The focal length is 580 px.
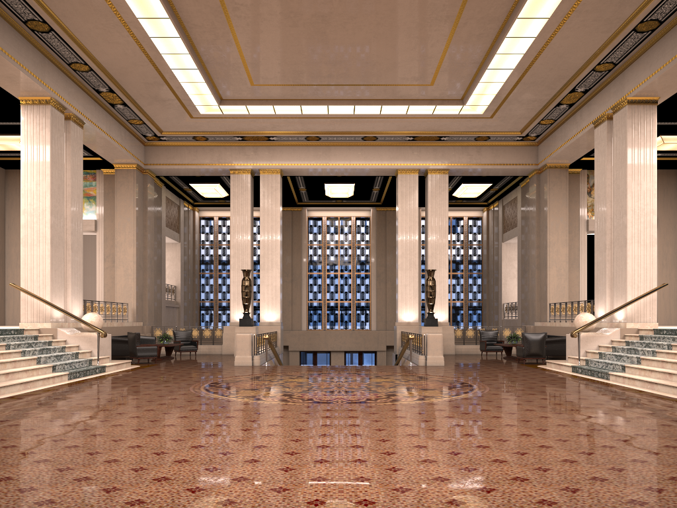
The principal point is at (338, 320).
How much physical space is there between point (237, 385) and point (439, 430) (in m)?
5.10

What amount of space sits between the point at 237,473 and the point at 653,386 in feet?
26.0

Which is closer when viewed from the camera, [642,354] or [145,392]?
[145,392]

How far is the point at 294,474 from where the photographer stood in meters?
4.32

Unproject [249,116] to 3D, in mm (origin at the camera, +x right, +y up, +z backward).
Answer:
(-2689, 6171, -17617)

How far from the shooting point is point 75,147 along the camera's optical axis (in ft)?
48.9

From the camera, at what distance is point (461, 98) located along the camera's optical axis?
16484mm

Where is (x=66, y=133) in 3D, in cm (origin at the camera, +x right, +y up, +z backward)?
(-685, 471, -1467)

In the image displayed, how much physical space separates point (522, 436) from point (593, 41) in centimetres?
1092

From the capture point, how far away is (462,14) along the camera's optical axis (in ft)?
39.3

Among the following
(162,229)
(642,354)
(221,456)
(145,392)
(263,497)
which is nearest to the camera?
(263,497)

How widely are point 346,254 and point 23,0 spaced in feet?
58.3

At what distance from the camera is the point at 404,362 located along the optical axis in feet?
58.2

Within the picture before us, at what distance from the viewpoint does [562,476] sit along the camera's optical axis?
4.26 m

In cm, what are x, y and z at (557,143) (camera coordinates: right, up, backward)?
(682, 553, -1813)

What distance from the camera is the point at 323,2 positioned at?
11.5 metres

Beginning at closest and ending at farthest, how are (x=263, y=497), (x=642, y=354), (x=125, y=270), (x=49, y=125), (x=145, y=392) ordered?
1. (x=263, y=497)
2. (x=145, y=392)
3. (x=642, y=354)
4. (x=49, y=125)
5. (x=125, y=270)

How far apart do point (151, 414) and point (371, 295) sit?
20257 millimetres

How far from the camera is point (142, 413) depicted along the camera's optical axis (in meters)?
7.19

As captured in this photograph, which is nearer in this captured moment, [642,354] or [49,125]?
[642,354]

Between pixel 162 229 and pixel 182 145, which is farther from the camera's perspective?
pixel 162 229

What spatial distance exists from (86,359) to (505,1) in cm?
1136

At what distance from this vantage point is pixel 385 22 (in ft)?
40.3
